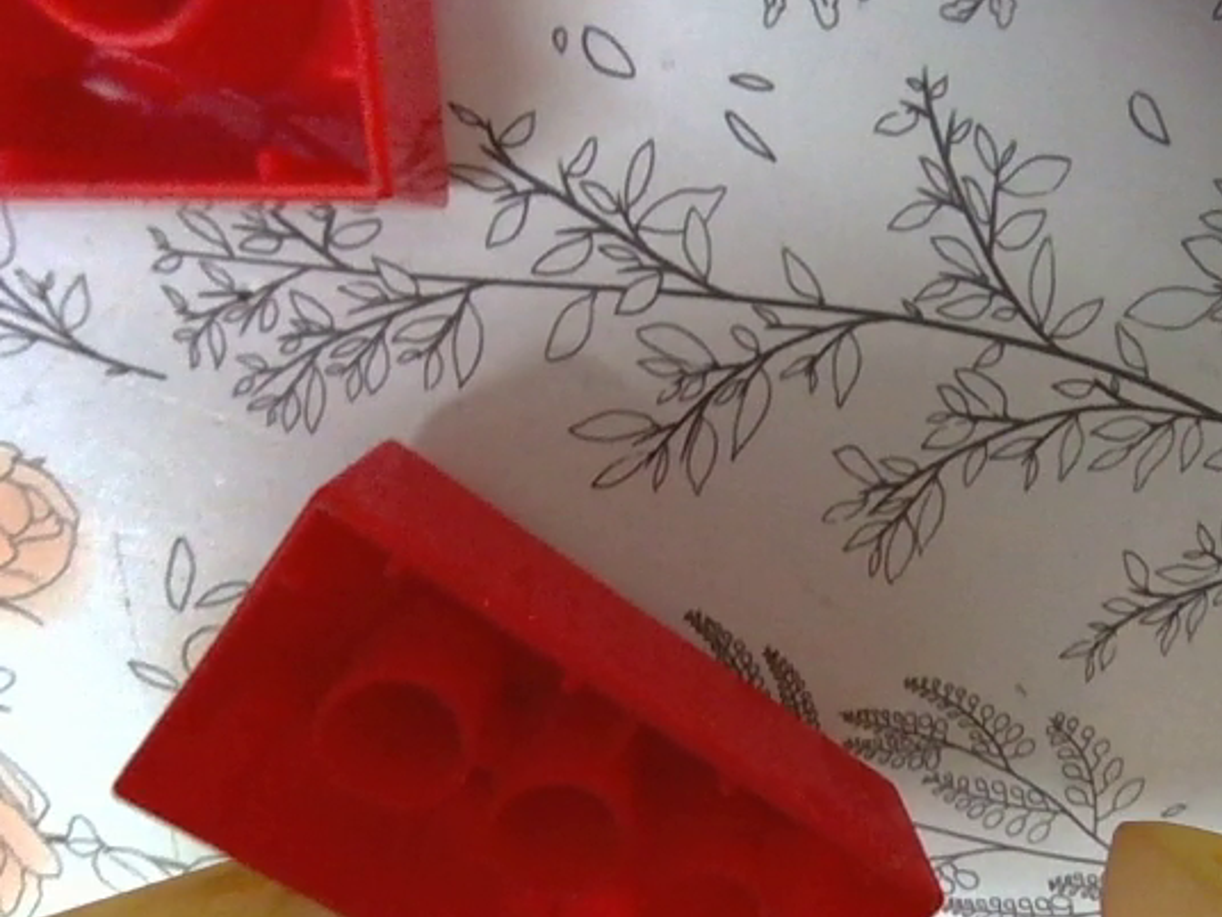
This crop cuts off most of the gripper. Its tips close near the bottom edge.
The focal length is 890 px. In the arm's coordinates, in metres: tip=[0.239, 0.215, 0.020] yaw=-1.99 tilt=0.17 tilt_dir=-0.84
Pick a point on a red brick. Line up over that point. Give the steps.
Red brick: at (525, 831)
Spot straight below the gripper: (747, 872)
Gap right in the image ≈ -0.020 m
Gap up in the image ≈ 0.013 m
Image right, in the arm's axes = (cos(yaw), sin(yaw)) = (cos(-1.99), sin(-1.99)) = (-0.407, -0.913)
Image up, in the arm's axes = (-sin(yaw), cos(yaw)) = (0.913, -0.407)
Move = gap right * image right + gap up * image up = -0.020 * (-0.407, -0.913) + 0.013 * (0.913, -0.407) = (0.020, 0.013) m
Target = tip + move = (0.239, 0.215) + (0.020, 0.013) = (0.259, 0.228) m
Distance to move = sqrt(0.020^2 + 0.013^2) = 0.024 m
Lined up before the move (within 0.02 m)? 0.024 >= 0.02, so no
